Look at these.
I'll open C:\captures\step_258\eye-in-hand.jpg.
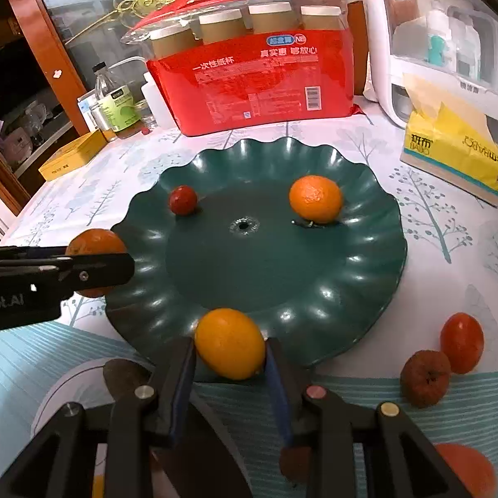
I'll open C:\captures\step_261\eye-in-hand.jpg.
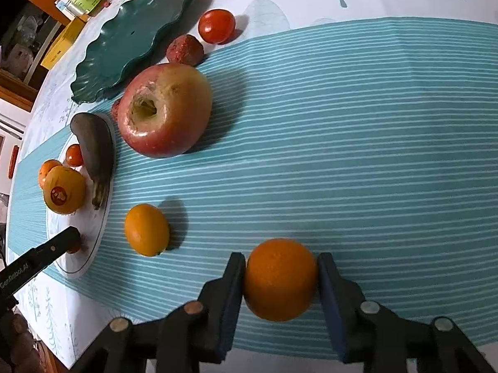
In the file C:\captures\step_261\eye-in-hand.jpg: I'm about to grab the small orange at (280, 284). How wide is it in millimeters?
~31 mm
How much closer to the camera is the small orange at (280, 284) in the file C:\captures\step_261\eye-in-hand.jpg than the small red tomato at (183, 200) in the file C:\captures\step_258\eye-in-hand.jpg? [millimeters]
121 mm
